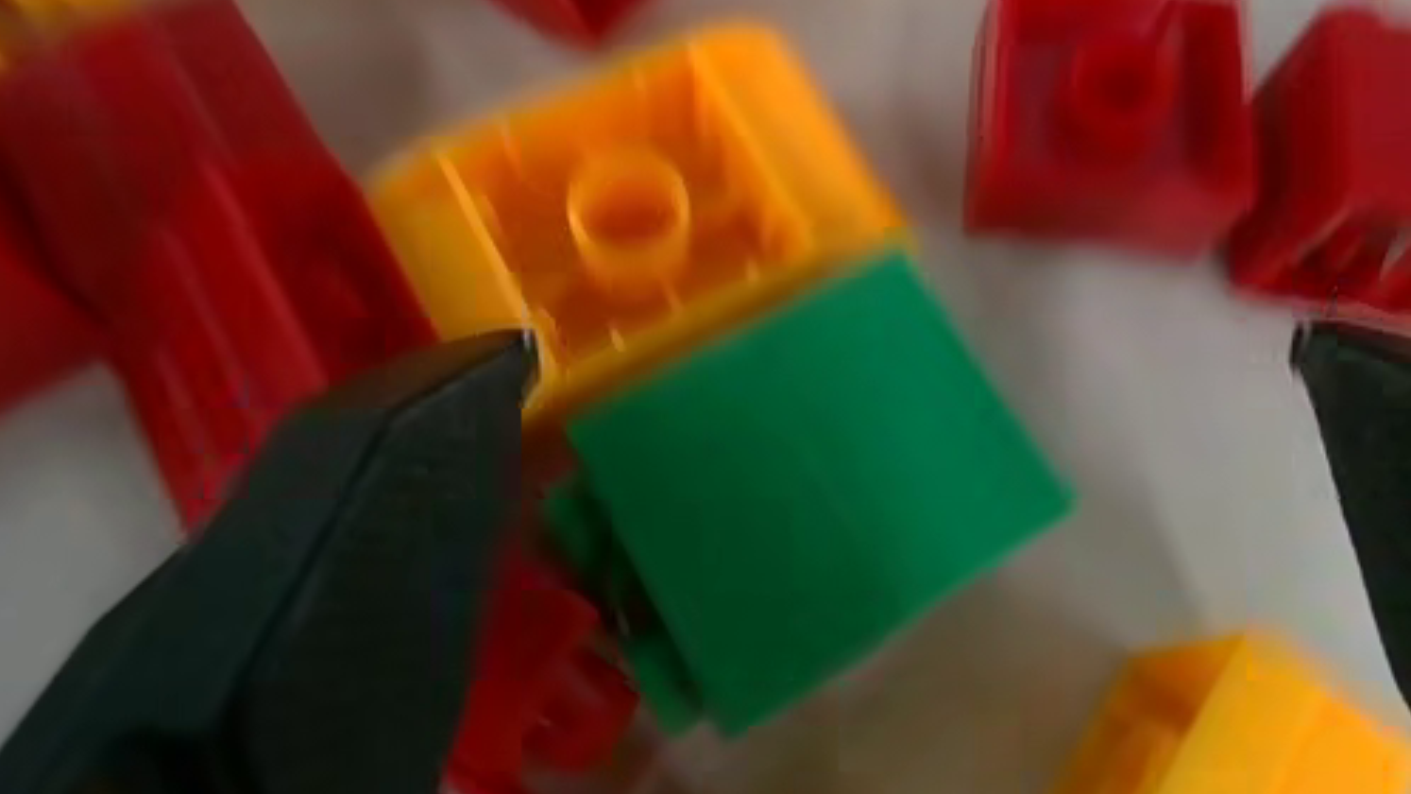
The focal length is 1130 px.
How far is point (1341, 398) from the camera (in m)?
0.096
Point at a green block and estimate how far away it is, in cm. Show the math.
Position in the image: (800, 486)
Opposite edges: (639, 590), (979, 369)
Apparent span = √((979 − 639)² + (590 − 369)²) = 406 px
Real span ≈ 3.8 cm
Depth = focal length × real span ÷ apparent span = 1130 × 3.8 ÷ 406 = 10.6 cm
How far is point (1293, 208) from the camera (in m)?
0.130
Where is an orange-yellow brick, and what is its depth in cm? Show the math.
Position in the image: (616, 216)
Opposite edges: (431, 316), (820, 101)
Apparent span = √((820 − 431)² + (316 − 101)²) = 444 px
Real span ≈ 4.7 cm
Depth = focal length × real span ÷ apparent span = 1130 × 4.7 ÷ 444 = 12.0 cm
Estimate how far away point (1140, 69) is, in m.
0.132
